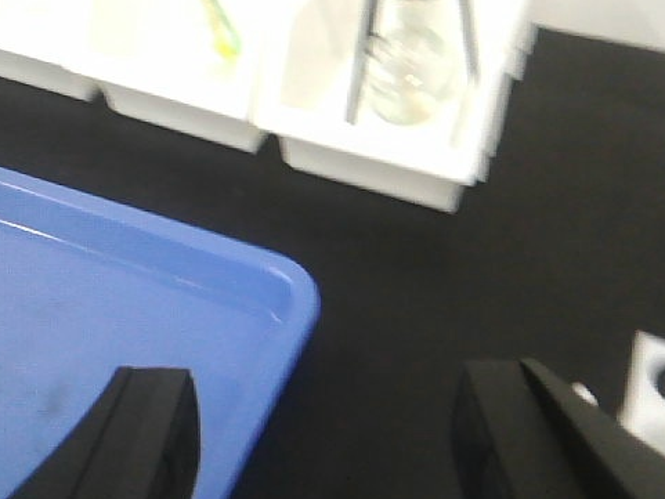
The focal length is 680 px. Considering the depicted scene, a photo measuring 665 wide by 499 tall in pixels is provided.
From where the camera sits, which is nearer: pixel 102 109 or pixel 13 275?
pixel 13 275

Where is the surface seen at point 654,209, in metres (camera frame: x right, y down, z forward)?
(0.229, -0.029, 0.494)

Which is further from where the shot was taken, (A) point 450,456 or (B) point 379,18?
(B) point 379,18

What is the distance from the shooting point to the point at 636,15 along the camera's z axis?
0.615 meters

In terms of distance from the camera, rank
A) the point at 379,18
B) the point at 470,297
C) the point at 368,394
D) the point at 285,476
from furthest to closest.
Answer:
the point at 379,18
the point at 470,297
the point at 368,394
the point at 285,476

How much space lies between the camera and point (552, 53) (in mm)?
622

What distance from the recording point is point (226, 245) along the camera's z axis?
1.415 ft

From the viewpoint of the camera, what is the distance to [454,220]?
489 millimetres

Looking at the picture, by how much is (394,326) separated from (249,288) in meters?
0.094

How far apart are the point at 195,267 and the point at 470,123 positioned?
0.198 metres

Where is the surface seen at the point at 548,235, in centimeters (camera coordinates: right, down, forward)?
(14.9, -1.0, 47.8)

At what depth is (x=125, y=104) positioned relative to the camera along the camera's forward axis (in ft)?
1.803

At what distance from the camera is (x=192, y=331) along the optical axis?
1.404ft

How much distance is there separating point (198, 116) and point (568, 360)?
316 millimetres

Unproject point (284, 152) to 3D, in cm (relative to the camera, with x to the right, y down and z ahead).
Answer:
(-3.8, -7.6, 53.5)

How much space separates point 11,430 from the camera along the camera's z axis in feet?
1.269

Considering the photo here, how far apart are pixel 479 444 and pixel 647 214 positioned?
0.443 m

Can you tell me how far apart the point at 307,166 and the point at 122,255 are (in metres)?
0.149

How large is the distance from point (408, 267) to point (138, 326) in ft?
0.588

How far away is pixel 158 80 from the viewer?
1.621 feet

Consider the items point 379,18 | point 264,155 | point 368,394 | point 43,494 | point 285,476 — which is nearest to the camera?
point 43,494

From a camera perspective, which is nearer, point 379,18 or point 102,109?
point 379,18

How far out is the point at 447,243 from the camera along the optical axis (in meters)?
0.474
